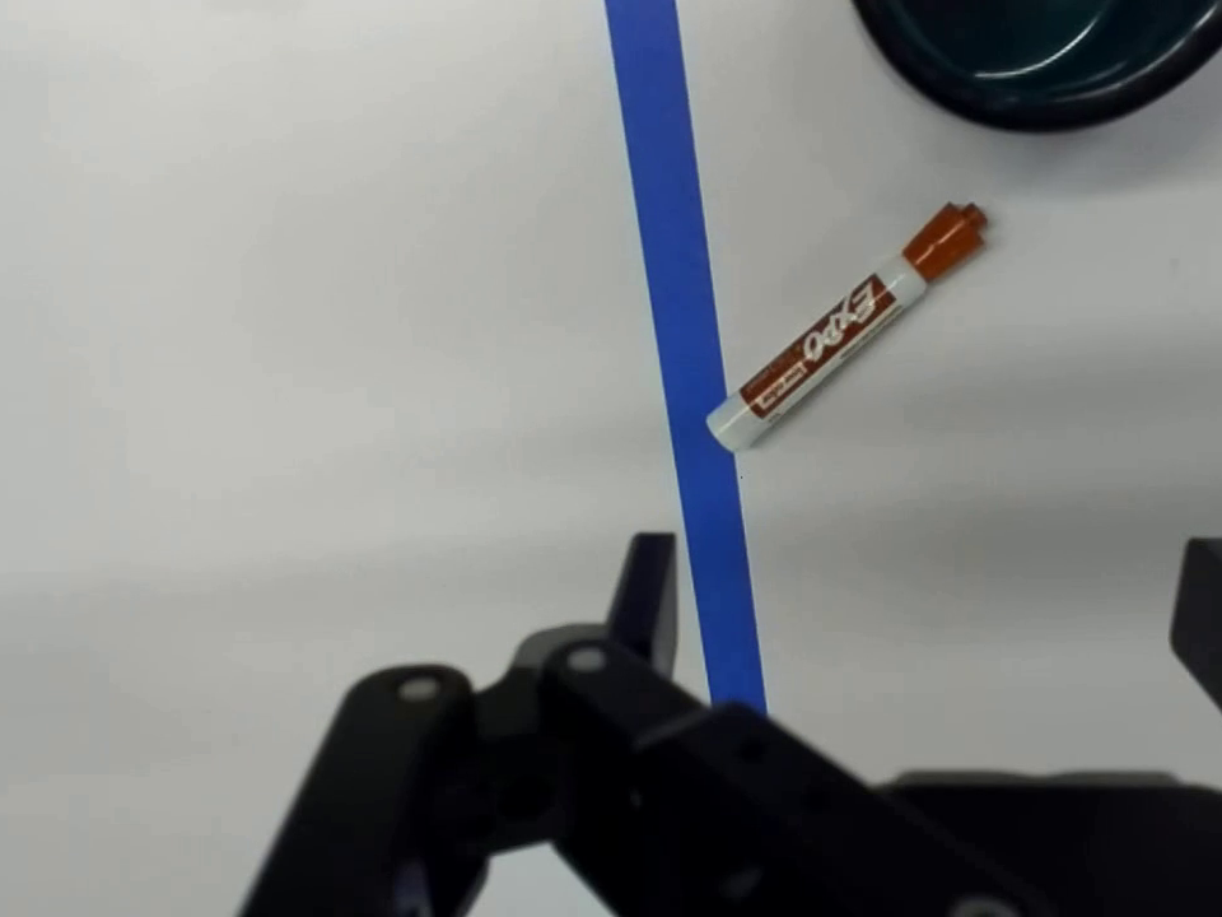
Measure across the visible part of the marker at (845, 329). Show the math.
Physical size ≈ 12.4 cm
Opposite edges: (720, 441), (980, 211)
Size in pixels = √((980 − 720)² + (441 − 211)²) = 347 px
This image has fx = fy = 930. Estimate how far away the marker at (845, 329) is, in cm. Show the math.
Depth = focal length × physical size ÷ size in pixels = 930 × 12.4 ÷ 347 = 33.2 cm
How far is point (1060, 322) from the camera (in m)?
0.336
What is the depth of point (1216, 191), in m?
0.317
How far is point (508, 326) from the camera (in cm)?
35.2
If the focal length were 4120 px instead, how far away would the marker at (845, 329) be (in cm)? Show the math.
Depth = focal length × physical size ÷ size in pixels = 4120 × 12.4 ÷ 347 = 147.2 cm
